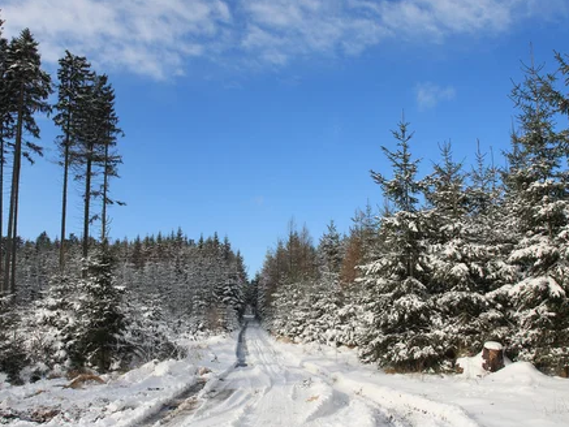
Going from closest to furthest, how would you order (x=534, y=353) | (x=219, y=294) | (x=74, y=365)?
(x=534, y=353) → (x=74, y=365) → (x=219, y=294)

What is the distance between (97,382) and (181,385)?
2.43 meters

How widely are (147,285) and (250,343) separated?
62.0 feet

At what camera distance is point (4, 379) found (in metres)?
11.4

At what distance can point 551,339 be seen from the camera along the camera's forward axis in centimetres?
1198

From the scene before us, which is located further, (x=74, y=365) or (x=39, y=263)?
(x=39, y=263)

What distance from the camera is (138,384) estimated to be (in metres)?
12.5

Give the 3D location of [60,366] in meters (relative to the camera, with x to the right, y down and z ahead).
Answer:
(-7.02, 4.79, 13.94)

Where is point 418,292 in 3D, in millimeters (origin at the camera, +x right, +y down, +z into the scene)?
(4589, 2689, 15116)

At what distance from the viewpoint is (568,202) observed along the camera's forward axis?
41.1 ft

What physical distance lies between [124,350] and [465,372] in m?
11.5

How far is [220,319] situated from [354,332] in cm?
2849

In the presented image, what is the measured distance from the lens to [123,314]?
15419 mm

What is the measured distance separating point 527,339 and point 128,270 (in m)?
55.1

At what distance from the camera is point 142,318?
18075mm

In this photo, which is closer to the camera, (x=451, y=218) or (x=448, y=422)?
(x=448, y=422)

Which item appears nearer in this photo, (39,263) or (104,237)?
(104,237)

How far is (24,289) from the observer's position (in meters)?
47.2

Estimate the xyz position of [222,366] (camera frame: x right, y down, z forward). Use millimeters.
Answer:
(-2703, 6615, 19229)

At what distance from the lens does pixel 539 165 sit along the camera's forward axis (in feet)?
42.1

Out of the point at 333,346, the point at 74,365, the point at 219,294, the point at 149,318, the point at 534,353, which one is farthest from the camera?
the point at 219,294

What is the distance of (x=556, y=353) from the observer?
11199 mm

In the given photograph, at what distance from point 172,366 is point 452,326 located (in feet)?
31.5
